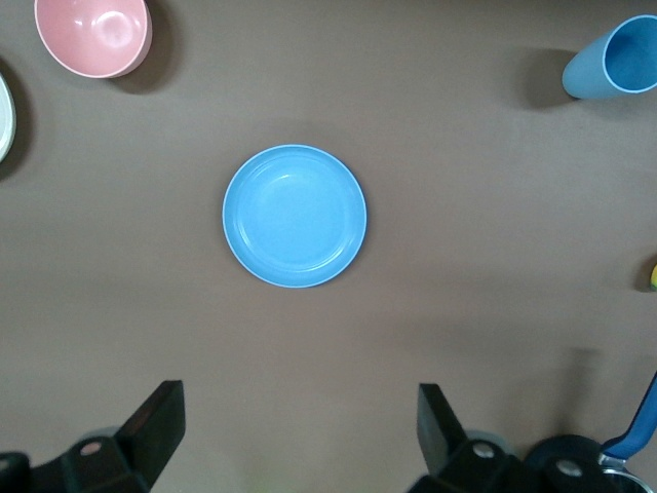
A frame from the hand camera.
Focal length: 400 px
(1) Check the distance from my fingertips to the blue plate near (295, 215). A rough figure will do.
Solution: 416 mm.
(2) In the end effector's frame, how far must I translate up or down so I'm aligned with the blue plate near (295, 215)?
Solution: 59 mm up.
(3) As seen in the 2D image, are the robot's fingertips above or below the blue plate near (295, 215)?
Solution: Below.
